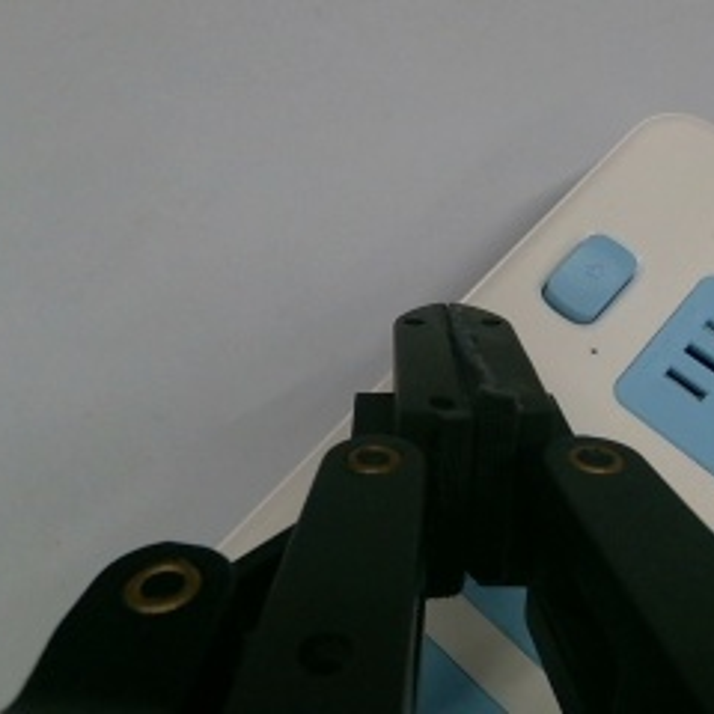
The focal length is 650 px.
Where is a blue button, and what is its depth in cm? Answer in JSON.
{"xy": [593, 275], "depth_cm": 12.0}
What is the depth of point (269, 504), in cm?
9.2
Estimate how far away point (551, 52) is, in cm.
18.7
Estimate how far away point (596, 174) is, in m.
0.132
